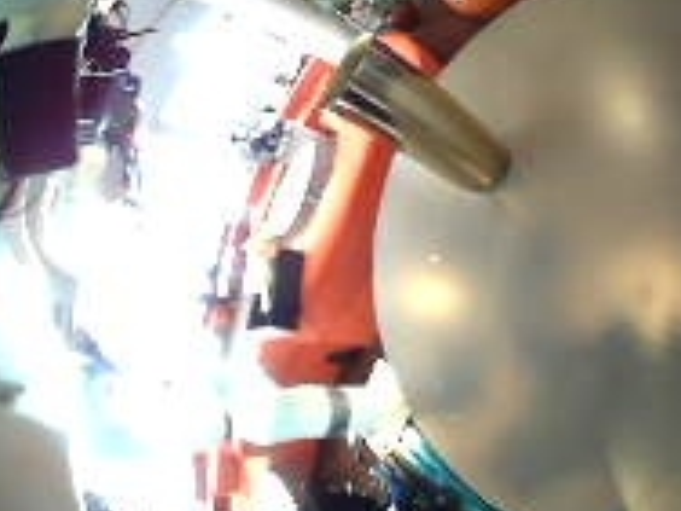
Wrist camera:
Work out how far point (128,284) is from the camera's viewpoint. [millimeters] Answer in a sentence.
Point (128,284) lies at roughly 4021 mm from the camera.

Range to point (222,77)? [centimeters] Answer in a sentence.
Looking through the camera, point (222,77) is about 434.0 cm away.

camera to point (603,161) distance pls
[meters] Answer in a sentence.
From where the picture was taken, point (603,161) is about 0.232 m away.

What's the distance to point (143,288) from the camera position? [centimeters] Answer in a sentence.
Measured from the camera, point (143,288) is 417.9 cm away.

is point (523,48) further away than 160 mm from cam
yes

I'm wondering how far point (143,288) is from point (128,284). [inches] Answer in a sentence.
The distance of point (128,284) from point (143,288) is about 10.5 in.

